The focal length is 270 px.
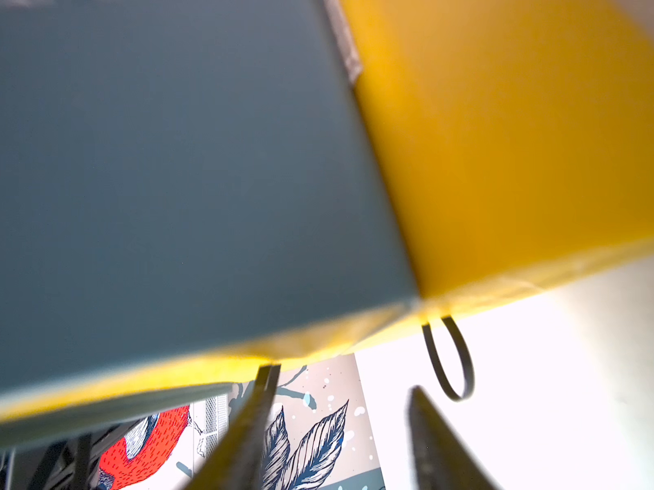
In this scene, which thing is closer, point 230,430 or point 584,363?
point 230,430

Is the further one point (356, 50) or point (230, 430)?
point (230, 430)

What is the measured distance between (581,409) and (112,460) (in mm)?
903

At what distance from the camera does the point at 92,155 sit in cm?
4.1

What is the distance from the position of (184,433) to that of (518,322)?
79.0 centimetres

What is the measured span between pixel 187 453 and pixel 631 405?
0.813 meters

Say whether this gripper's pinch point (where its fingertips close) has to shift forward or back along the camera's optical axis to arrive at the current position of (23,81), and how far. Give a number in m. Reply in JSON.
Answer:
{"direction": "back", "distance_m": 0.053}

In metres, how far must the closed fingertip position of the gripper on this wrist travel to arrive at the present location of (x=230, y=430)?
0.036

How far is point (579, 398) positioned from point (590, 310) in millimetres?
35

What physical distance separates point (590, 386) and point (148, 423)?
861 millimetres

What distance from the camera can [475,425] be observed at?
0.176m

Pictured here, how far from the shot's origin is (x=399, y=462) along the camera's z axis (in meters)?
0.410

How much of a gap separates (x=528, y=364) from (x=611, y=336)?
0.043m

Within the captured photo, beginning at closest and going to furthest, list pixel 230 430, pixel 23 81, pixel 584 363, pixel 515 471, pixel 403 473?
pixel 23 81 → pixel 230 430 → pixel 584 363 → pixel 515 471 → pixel 403 473

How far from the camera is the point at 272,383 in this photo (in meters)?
0.096

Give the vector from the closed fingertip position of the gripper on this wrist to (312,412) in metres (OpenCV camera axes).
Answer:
(-0.037, 0.335, 0.589)

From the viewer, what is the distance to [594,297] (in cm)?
9.0

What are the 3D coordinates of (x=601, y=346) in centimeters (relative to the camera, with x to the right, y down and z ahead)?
(9.3, 3.2, 9.1)

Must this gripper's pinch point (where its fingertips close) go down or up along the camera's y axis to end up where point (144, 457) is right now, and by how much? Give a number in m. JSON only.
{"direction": "down", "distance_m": 0.410}

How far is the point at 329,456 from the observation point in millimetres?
649

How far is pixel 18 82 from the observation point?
0.043m

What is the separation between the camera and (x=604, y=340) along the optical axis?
0.294 feet

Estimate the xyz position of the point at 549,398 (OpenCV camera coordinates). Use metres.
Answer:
(0.095, 0.061, 0.116)

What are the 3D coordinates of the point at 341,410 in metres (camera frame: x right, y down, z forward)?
(0.037, 0.381, 0.684)

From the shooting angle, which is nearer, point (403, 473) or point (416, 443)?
point (416, 443)

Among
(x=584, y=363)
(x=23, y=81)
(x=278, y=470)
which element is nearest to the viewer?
(x=23, y=81)

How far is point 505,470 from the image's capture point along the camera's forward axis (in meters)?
0.154
